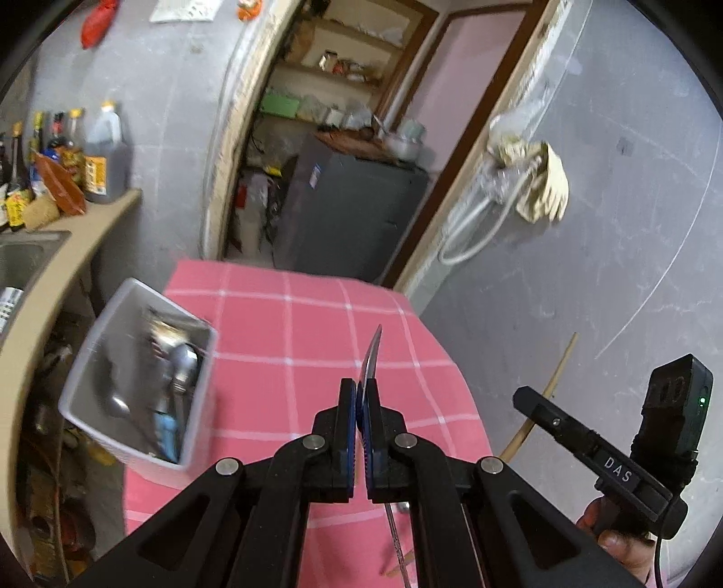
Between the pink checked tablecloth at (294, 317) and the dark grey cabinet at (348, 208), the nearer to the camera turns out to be the pink checked tablecloth.
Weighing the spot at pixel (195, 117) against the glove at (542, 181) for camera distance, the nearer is the spot at pixel (195, 117).
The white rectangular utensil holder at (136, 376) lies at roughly 16.7 cm from the camera.
